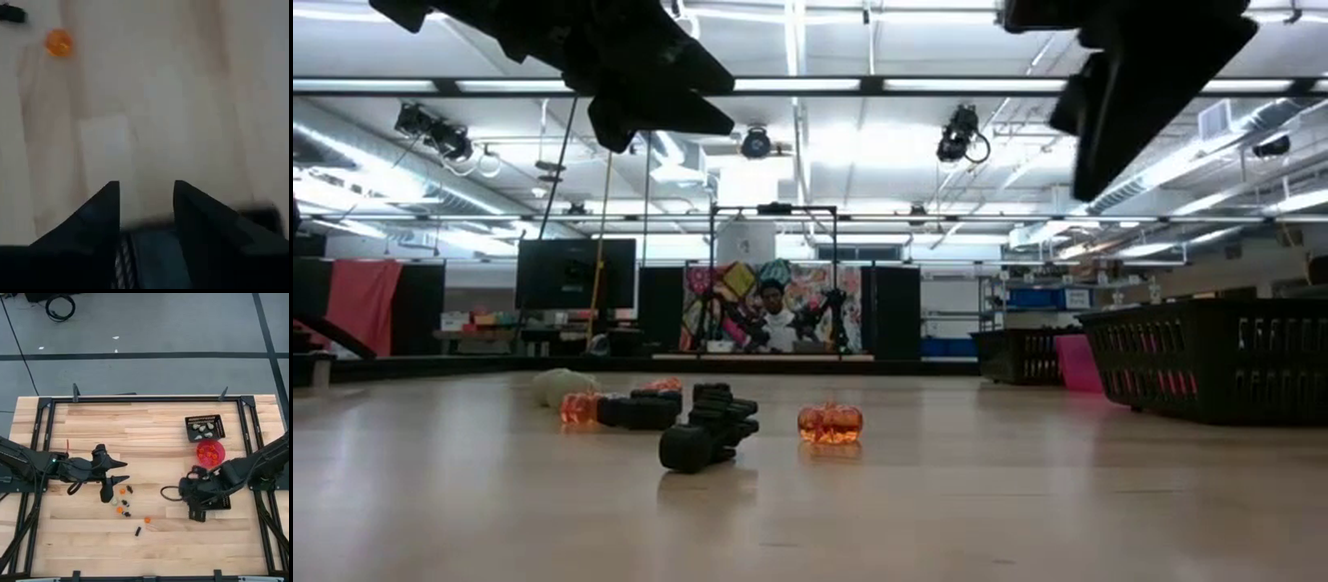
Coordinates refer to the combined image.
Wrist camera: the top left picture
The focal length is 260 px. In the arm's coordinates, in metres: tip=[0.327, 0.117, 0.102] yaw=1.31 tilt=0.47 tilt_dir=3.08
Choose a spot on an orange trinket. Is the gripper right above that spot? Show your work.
Orange trinket: pixel (58, 42)
Where the gripper would land: (145, 182)
Error right in the image ≈ -0.076 m
Error up in the image ≈ 0.123 m
Image right, in the arm's axes = (cos(yaw), sin(yaw)) = (cos(1.31), sin(1.31)) = (0.258, 0.966)
Image up, in the arm's axes = (-sin(yaw), cos(yaw)) = (-0.966, 0.258)
Move = error right * image right + error up * image up = -0.076 * (0.258, 0.966) + 0.123 * (-0.966, 0.258) = (-0.138, -0.042) m
Goal = tip + move = (0.327, 0.117) + (-0.138, -0.042) = (0.189, 0.075) m
Length of the move = sqrt((-0.138)^2 + (-0.042)^2) = 0.144 m
Lined up (within 0.02 m)? 0.144 >= 0.02, so no
